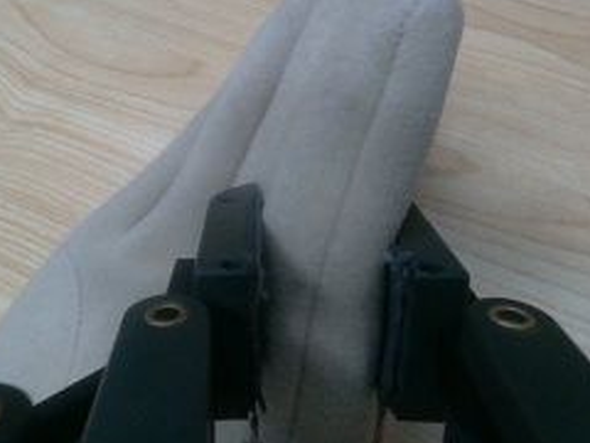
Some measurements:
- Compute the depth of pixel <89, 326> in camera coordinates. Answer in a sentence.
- Relative to the camera, pixel <89, 326> sits at a depth of 122 millimetres.
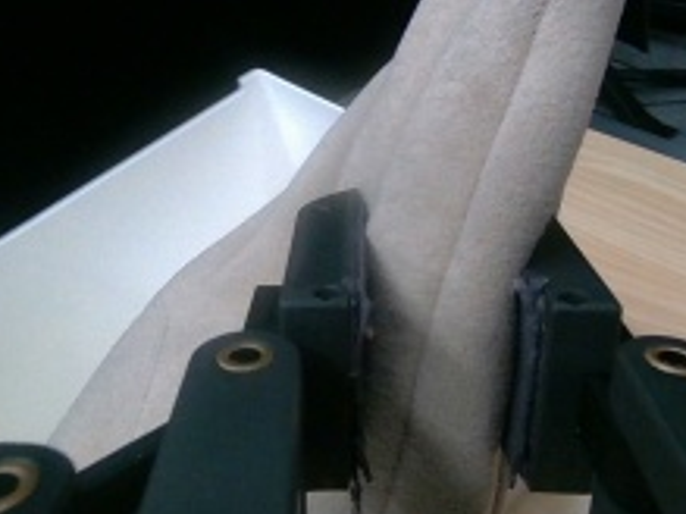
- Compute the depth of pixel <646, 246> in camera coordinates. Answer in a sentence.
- Relative to the camera, pixel <646, 246> sits at a depth of 405 millimetres.
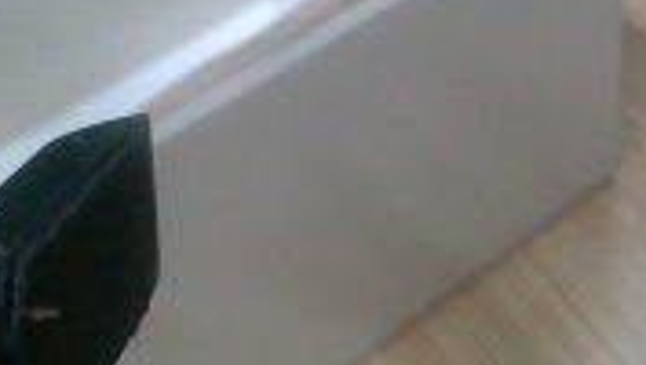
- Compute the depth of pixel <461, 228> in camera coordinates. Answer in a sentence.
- Relative to the camera, pixel <461, 228> sits at a depth of 272 millimetres.
